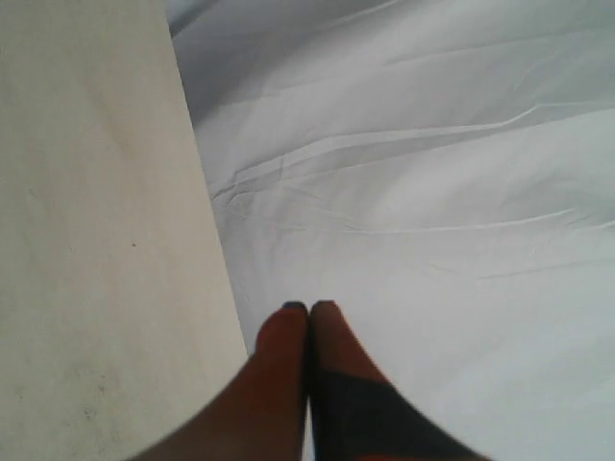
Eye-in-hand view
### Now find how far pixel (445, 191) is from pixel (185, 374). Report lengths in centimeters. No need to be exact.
~50 centimeters

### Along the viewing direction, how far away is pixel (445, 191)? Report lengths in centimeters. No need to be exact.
~79 centimeters

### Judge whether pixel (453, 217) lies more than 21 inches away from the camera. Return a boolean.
true

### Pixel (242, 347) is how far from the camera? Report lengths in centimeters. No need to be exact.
~75 centimeters

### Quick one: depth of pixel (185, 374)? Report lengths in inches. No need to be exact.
~21 inches

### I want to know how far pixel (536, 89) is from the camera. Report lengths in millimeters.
~734 millimeters

